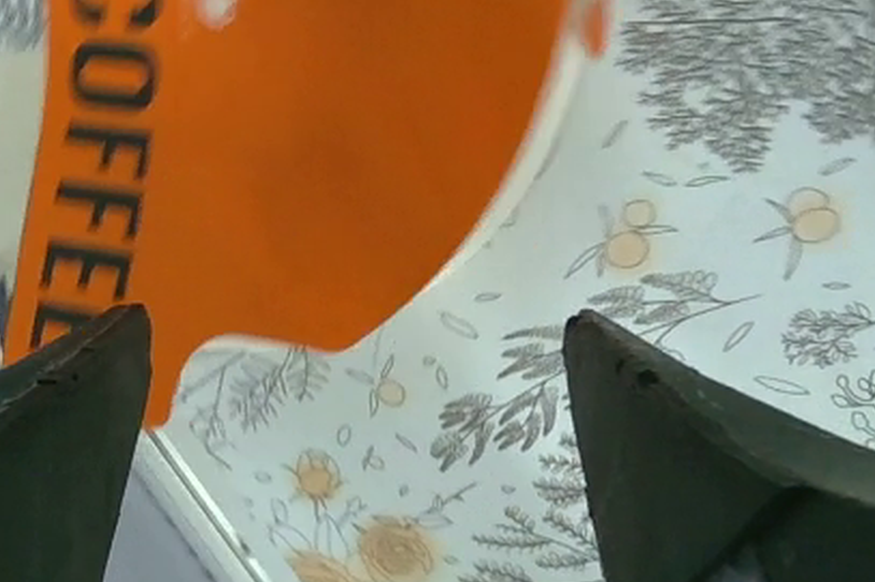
Question: From this vantage point, how far off is the orange label at [282, 119]? Reply in plain English.
Answer: The orange label at [282, 119] appears at a camera distance of 19.0 centimeters.

Question: State whether the orange label at [282, 119] appears left or right of the gripper. Reply in plain English.
Answer: Horizontally, the orange label at [282, 119] is offset from the gripper to the left.

